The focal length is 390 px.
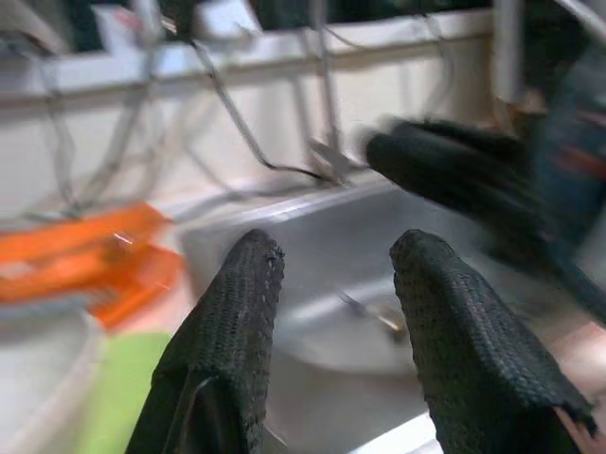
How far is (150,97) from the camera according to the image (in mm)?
531

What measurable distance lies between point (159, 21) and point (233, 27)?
0.336 ft

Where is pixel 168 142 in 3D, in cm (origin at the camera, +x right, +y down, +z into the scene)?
(-20.5, -12.9, 56.9)

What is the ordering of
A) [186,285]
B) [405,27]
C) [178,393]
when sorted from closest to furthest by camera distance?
[178,393] → [186,285] → [405,27]

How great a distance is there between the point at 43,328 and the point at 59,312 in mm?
14

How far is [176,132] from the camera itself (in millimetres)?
570

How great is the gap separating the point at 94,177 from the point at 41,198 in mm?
70

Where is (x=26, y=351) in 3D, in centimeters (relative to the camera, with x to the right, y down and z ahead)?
(-15.3, 6.7, 20.9)

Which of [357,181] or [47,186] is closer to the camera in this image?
[47,186]

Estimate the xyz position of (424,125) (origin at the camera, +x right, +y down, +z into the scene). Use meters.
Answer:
(0.054, -0.047, 0.173)

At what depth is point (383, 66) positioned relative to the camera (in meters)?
0.661

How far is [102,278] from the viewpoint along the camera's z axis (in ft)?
1.064

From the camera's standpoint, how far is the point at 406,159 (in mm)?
165

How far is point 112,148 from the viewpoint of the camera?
1.764ft

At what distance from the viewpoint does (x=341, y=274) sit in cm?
61.9

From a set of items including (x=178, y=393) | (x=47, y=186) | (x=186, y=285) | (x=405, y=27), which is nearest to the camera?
(x=178, y=393)

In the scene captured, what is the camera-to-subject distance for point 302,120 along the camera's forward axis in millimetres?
640

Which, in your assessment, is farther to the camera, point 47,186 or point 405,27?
point 405,27

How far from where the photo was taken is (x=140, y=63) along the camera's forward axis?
1.640 feet

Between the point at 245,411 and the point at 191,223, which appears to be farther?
the point at 191,223

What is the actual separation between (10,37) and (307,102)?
39.7cm

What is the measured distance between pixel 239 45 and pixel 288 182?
0.219 m
